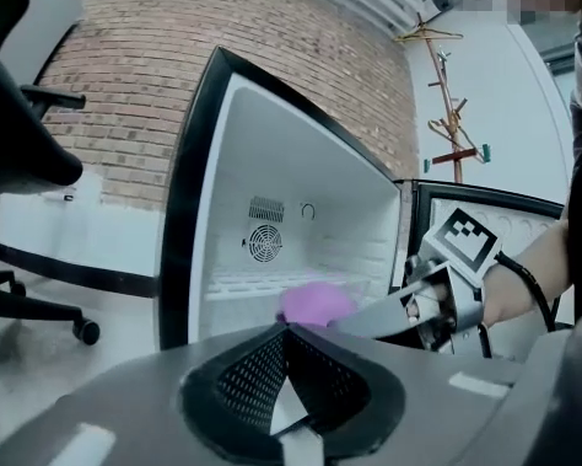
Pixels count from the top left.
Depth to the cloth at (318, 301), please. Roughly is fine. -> ~199 millimetres
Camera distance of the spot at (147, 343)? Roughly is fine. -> ~368 millimetres
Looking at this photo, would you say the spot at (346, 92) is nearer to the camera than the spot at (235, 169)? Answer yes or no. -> No
